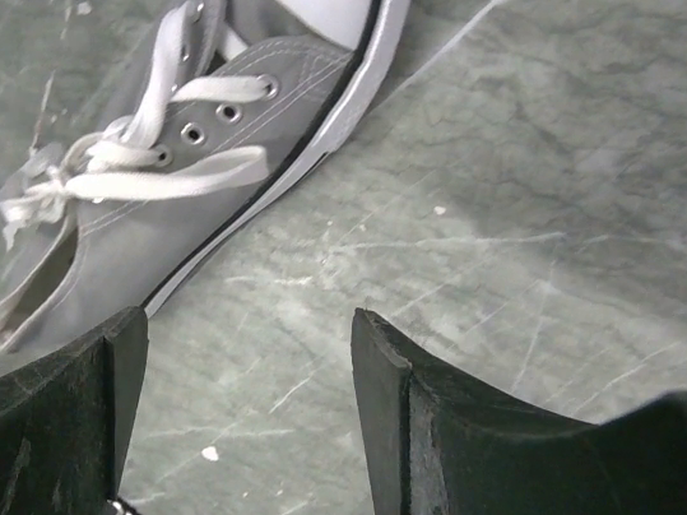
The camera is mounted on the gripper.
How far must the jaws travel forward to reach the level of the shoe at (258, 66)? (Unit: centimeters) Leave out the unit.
10.3
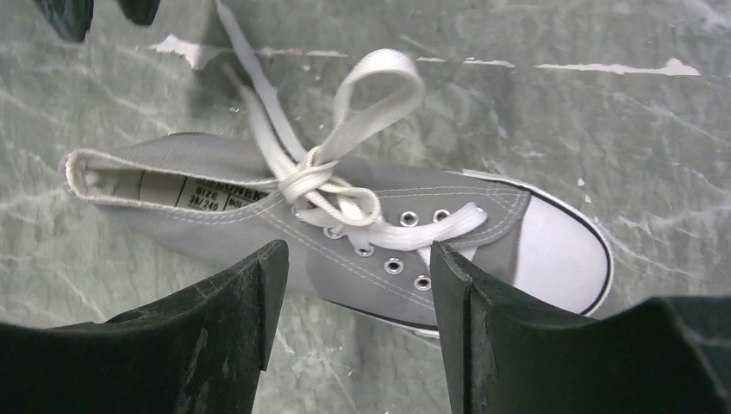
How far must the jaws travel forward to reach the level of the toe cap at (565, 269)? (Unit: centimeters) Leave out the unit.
1.0
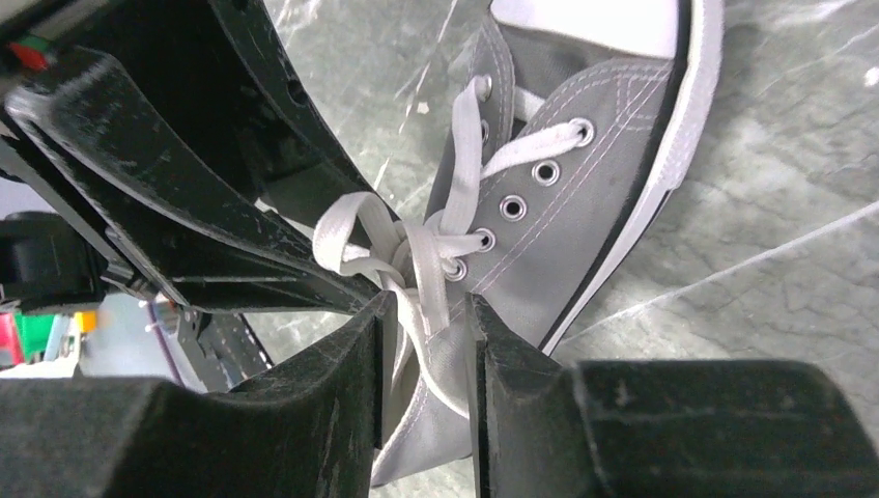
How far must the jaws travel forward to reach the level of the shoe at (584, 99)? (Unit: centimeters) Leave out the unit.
4.4
